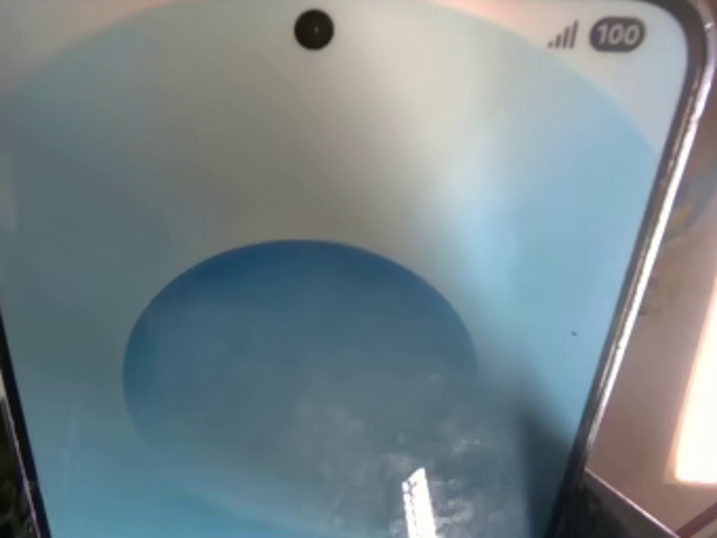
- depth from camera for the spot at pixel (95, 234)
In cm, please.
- 6.6 centimeters
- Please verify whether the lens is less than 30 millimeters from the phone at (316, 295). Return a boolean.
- false
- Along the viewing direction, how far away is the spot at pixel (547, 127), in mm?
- 64 millimeters
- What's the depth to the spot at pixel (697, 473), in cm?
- 180.7 centimeters
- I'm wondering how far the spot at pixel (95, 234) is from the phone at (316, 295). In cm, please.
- 2.3 centimeters
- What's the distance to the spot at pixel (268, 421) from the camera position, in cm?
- 7.8 centimeters
